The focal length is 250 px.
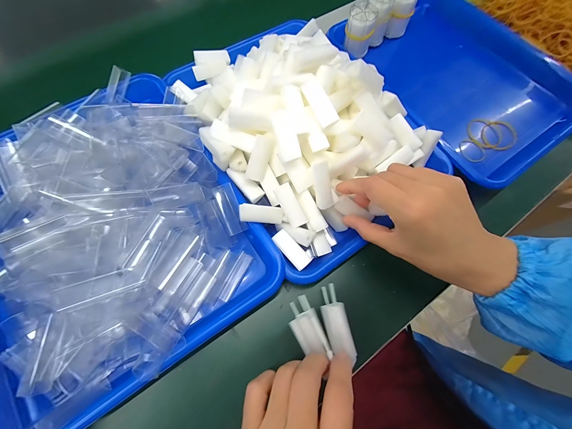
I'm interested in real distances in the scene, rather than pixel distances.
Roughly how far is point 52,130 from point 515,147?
0.552 meters

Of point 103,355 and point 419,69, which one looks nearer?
point 103,355

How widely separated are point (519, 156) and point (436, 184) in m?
0.268

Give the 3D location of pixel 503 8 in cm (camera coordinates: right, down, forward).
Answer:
(35.9, -34.0, 41.3)

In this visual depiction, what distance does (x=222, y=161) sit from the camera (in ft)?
0.836

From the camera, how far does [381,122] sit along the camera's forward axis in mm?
267

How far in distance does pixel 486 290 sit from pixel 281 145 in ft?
0.715

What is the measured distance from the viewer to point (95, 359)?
0.216 meters

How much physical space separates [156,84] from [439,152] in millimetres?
374

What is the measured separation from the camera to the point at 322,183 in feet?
0.813

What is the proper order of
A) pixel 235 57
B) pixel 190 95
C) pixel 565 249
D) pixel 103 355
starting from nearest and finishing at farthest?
pixel 565 249 → pixel 103 355 → pixel 190 95 → pixel 235 57

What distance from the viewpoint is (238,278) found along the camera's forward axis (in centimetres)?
26.9

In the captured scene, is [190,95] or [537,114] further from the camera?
[537,114]

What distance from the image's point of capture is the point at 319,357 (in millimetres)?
202

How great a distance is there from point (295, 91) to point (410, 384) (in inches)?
14.97

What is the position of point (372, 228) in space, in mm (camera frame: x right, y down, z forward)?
(86, 14, 248)

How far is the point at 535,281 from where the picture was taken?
0.192 metres

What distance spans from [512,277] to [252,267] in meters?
0.232

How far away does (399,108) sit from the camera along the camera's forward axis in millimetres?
293

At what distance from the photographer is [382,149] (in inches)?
10.67

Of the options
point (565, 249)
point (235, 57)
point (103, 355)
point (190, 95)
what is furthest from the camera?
point (235, 57)

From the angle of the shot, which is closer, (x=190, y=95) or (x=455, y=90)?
(x=190, y=95)

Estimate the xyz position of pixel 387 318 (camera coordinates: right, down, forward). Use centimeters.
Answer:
(11.4, 11.7, 28.2)
